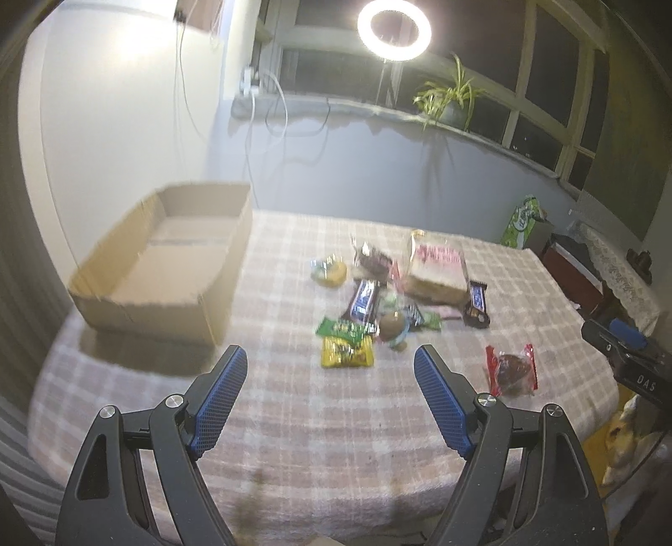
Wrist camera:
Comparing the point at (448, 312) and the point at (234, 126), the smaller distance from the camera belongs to the point at (448, 312).
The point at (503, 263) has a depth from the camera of 41.8 cm.
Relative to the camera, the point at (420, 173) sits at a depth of 77.8 cm.
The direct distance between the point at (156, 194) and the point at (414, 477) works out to 48.4 cm.
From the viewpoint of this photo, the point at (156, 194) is 33.1 cm away.
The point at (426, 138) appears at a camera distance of 70.1 cm.
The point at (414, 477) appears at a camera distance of 14.6 cm.
